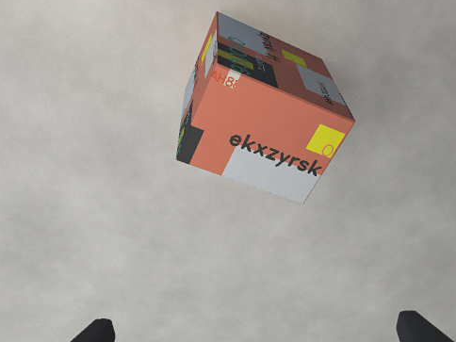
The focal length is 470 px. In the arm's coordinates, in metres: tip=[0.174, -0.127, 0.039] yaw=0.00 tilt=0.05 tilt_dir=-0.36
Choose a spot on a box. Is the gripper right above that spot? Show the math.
Box: pixel (261, 111)
Spot straight below the gripper: (239, 143)
Gap right in the image ≈ 0.010 m
Gap up in the image ≈ 0.015 m
Image right, in the arm's axes = (cos(yaw), sin(yaw)) = (cos(0.00), sin(0.00)) = (1.000, 0.000)
Image up, in the arm's axes = (-sin(yaw), cos(yaw)) = (0.000, 1.000)
Move = gap right * image right + gap up * image up = 0.010 * (1.000, 0.000) + 0.015 * (0.000, 1.000) = (0.010, 0.015) m
Target = tip + move = (0.174, -0.127) + (0.010, 0.015) = (0.184, -0.112) m
Distance to move = sqrt(0.010^2 + 0.015^2) = 0.018 m
Lined up (within 0.02 m)? 0.018 < 0.02, so yes
